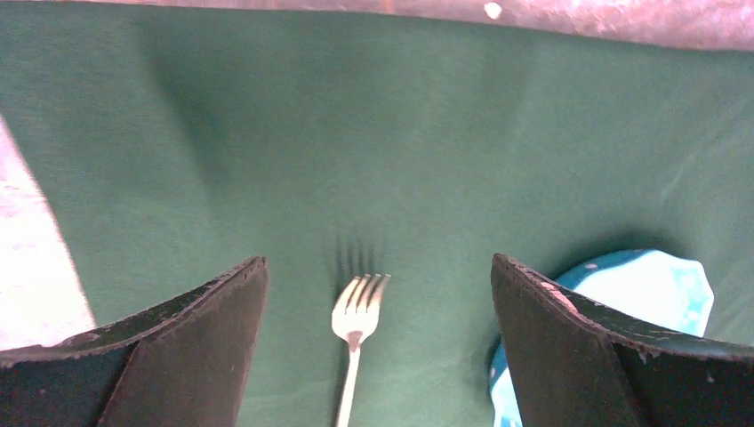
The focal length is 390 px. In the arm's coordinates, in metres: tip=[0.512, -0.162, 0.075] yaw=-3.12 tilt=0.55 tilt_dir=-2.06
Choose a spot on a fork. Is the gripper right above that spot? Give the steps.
Fork: pixel (356, 306)
Where the gripper would land: (348, 212)
Gap right in the picture ~ 0.004 m
Gap up in the picture ~ -0.061 m
Picture right, in the arm's axes = (cos(yaw), sin(yaw)) = (cos(-3.12), sin(-3.12)) = (-1.000, -0.022)
Picture up, in the arm's axes = (-sin(yaw), cos(yaw)) = (0.022, -1.000)
Move = gap right * picture right + gap up * picture up = 0.004 * (-1.000, -0.022) + (-0.061) * (0.022, -1.000) = (-0.005, 0.061) m
Target = tip + move = (0.512, -0.162) + (-0.005, 0.061) = (0.507, -0.101) m
Distance to move = sqrt((-0.005)**2 + 0.061**2) = 0.061 m
Lined up (within 0.02 m)? 0.061 >= 0.02, so no
